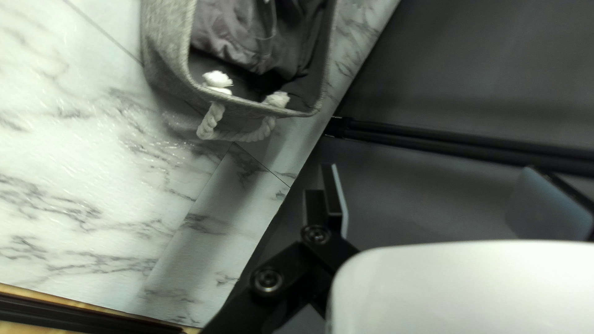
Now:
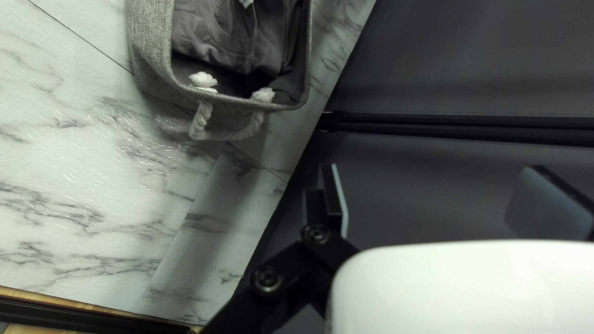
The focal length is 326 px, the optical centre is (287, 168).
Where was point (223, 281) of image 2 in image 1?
[218, 283]
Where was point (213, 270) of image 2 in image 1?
[210, 272]
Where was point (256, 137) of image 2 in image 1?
[264, 140]
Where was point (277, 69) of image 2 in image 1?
[292, 71]
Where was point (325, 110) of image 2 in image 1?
[334, 115]
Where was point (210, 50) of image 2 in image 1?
[225, 46]
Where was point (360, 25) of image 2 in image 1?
[378, 31]
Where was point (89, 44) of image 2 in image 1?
[99, 31]
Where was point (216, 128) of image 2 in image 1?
[224, 128]
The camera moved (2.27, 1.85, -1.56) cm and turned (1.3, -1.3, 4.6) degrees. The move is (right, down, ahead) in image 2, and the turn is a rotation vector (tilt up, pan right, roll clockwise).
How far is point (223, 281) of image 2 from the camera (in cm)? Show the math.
In image 1: (218, 283)
Lens distortion: small
With the camera's turn undone = (218, 283) rotated by (-1.3, 1.3, -4.6) degrees = (235, 296)
Parallax in y = 296 − 281 = 15 px
Pixels from centre = 296 − 168 = 128 px
Depth = (focal length × move down − pixels from centre × move ahead) / parallax = (326 × 1.85 − 128 × (-1.56)) / 15 = (603.1 − (-199.68)) / 15 = 802.78 / 15 = 53.5 cm
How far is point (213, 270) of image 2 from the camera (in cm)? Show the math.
In image 1: (210, 272)
Lens distortion: small
With the camera's turn undone = (210, 272) rotated by (-1.3, 1.3, -4.6) degrees = (226, 285)
Parallax in y = 285 − 270 = 15 px
Pixels from centre = 285 − 168 = 117 px
Depth = (focal length × move down − pixels from centre × move ahead) / parallax = (326 × 1.85 − 117 × (-1.56)) / 15 = (603.1 − (-182.52)) / 15 = 785.62 / 15 = 52.4 cm
